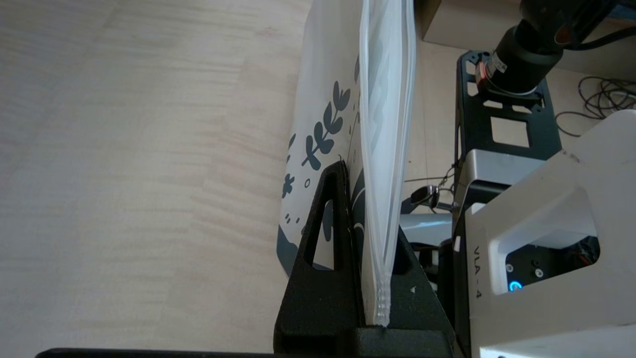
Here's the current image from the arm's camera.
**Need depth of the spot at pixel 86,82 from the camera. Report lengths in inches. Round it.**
The depth is 10 inches.

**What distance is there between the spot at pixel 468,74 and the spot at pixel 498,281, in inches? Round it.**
Around 14 inches, point to point.

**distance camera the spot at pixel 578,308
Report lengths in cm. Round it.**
Depth: 19 centimetres.

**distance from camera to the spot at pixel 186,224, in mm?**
About 222 millimetres from the camera.

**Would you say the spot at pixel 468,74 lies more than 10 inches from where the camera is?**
yes

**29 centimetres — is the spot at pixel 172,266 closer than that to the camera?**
yes

